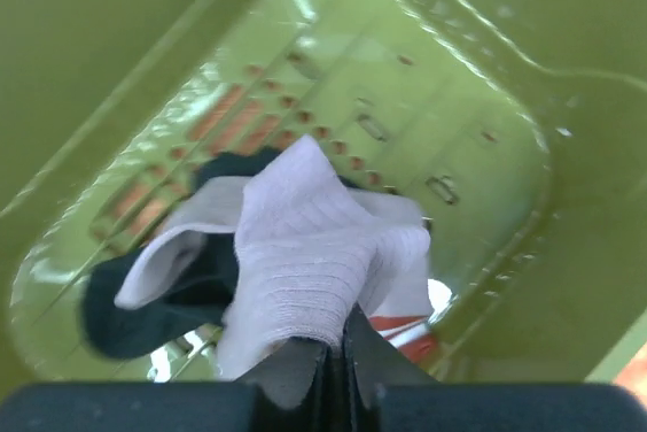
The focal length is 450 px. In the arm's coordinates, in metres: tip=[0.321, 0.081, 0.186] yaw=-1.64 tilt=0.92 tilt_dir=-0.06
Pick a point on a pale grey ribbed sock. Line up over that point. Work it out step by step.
Pale grey ribbed sock: at (312, 260)
Going straight down, the gripper lands at: (344, 289)
Offset right in the picture ≈ -0.006 m
Offset up in the picture ≈ 0.015 m
Picture right, in the arm's axes = (cos(yaw), sin(yaw)) = (cos(-1.64), sin(-1.64)) = (-0.069, -0.998)
Picture up, in the arm's axes = (-sin(yaw), cos(yaw)) = (0.998, -0.069)
Move = offset right × picture right + offset up × picture up = -0.006 × (-0.069, -0.998) + 0.015 × (0.998, -0.069) = (0.015, 0.005) m
Target = tip + move = (0.321, 0.081) + (0.015, 0.005) = (0.336, 0.086) m
Distance to move = √(0.015² + 0.005²) = 0.016 m
Lined up before the move (within 0.02 m)? 0.016 < 0.02, so yes
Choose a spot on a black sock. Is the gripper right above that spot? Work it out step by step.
Black sock: at (123, 331)
Going straight down, the gripper lands at: (344, 289)
Offset right in the picture ≈ -0.139 m
Offset up in the picture ≈ -0.026 m
Picture right, in the arm's axes = (cos(yaw), sin(yaw)) = (cos(-1.64), sin(-1.64)) = (-0.069, -0.998)
Picture up, in the arm's axes = (-sin(yaw), cos(yaw)) = (0.998, -0.069)
Move = offset right × picture right + offset up × picture up = -0.139 × (-0.069, -0.998) + (-0.026) × (0.998, -0.069) = (-0.016, 0.141) m
Target = tip + move = (0.321, 0.081) + (-0.016, 0.141) = (0.305, 0.222) m
Distance to move = √((-0.016)² + 0.141²) = 0.142 m
Lined up (within 0.02 m)? 0.142 ≥ 0.02, so no
